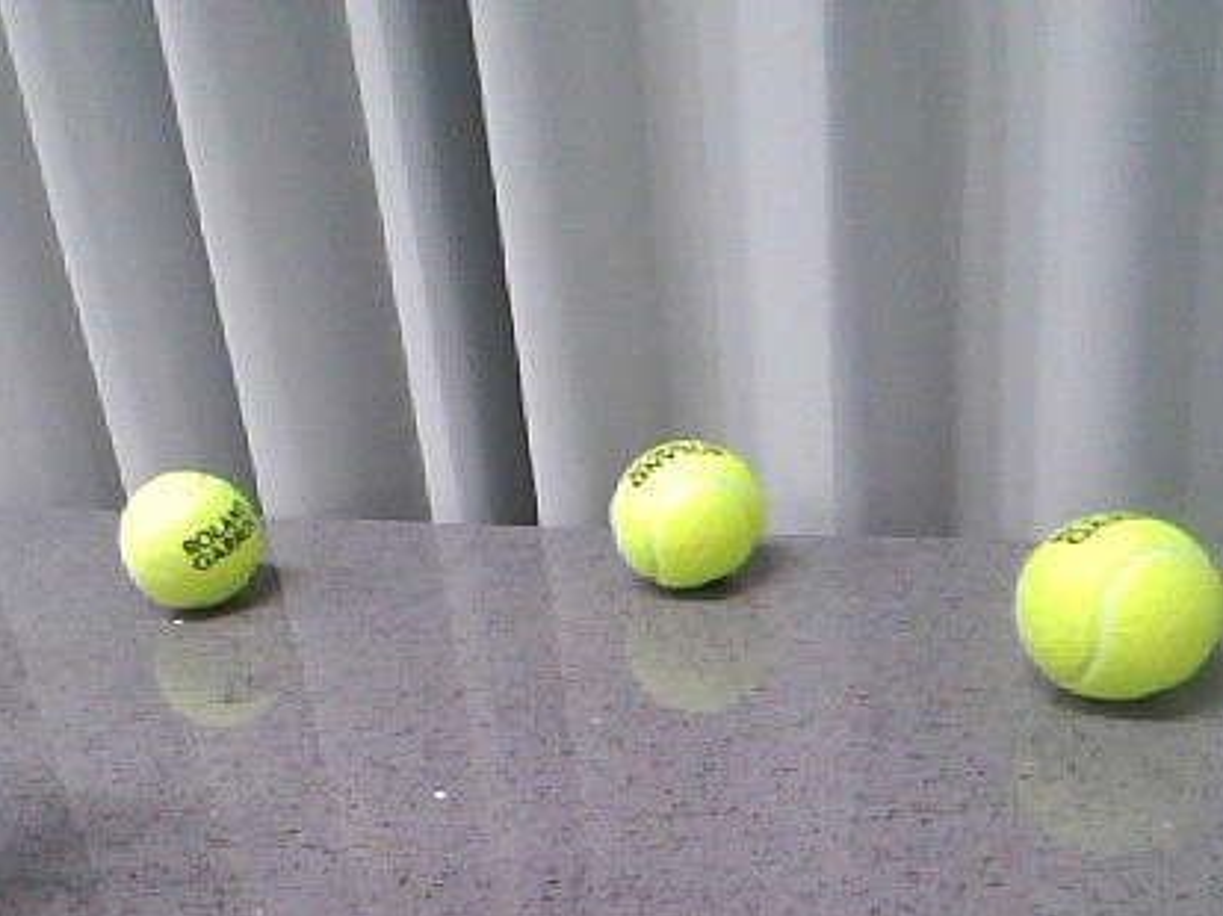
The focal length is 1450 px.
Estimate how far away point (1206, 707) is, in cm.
51.5
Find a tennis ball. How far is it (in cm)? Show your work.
Position in the image: (1121, 604)
Opposite edges: (1122, 515), (1122, 698)
Size in the image = 698 − 515 = 183 px
Actual size ≈ 6.3 cm
Depth = focal length × actual size ÷ size in the image = 1450 × 6.3 ÷ 183 = 49.9 cm
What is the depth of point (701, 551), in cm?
64.0
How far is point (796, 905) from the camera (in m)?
0.444
